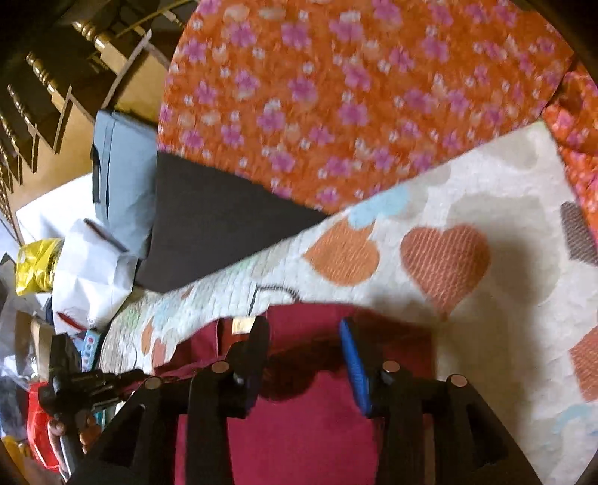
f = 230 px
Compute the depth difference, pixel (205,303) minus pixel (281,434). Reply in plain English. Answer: Subtracting the depth of pixel (281,434) from that of pixel (205,303) gives 0.226 m.
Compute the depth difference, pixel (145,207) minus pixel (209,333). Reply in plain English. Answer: Subtracting the depth of pixel (209,333) from that of pixel (145,207) gives 0.092 m.
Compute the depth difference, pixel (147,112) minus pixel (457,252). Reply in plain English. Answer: Subtracting the depth of pixel (457,252) from that of pixel (147,112) gives 0.143 m.
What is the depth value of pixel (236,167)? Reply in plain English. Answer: Seen from the camera, pixel (236,167) lies at a depth of 0.291 m.
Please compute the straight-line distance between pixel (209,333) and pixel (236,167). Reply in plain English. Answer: As the crow flies, pixel (209,333) to pixel (236,167) is 0.244 m.
